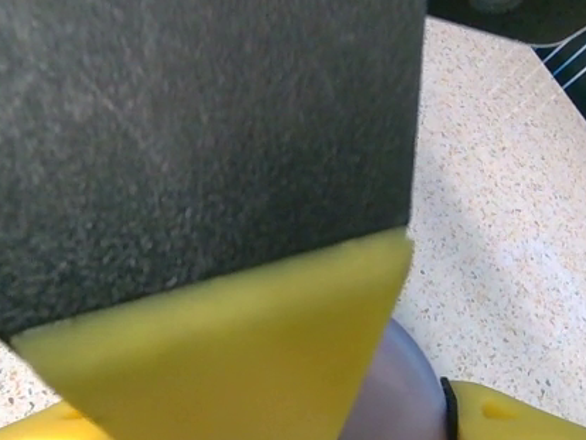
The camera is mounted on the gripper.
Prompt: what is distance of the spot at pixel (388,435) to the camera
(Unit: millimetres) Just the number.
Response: 74

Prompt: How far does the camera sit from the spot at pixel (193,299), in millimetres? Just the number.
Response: 43

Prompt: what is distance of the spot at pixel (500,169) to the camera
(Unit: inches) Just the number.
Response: 18.3

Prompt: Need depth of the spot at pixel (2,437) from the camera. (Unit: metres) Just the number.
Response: 0.070

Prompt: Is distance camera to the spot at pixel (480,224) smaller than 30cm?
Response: no

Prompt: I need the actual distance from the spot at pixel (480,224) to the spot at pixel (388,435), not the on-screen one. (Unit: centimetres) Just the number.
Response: 36.9

